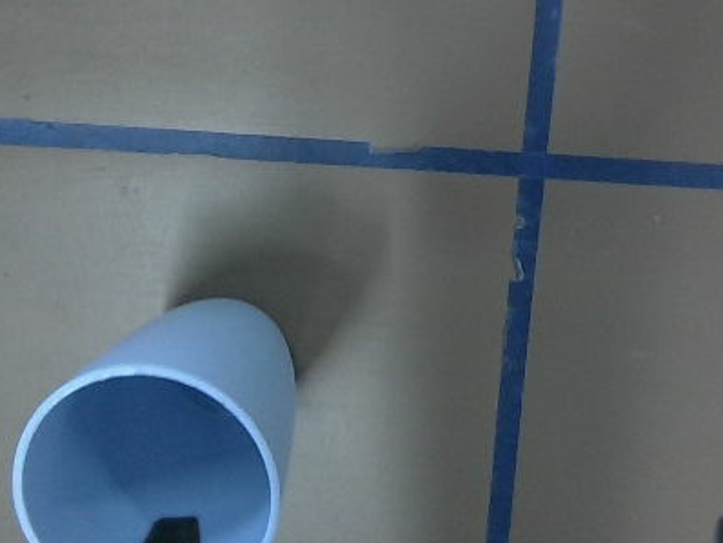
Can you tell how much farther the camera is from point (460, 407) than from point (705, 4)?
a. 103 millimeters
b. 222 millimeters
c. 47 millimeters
c.

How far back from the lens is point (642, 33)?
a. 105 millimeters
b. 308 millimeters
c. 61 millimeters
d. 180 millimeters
b.

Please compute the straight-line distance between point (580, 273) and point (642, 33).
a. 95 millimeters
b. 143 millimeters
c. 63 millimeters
a.

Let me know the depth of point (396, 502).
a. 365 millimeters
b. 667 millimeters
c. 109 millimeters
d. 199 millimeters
a.

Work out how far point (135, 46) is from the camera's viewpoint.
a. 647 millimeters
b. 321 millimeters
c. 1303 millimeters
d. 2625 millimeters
b.

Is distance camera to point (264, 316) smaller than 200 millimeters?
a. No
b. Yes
a.

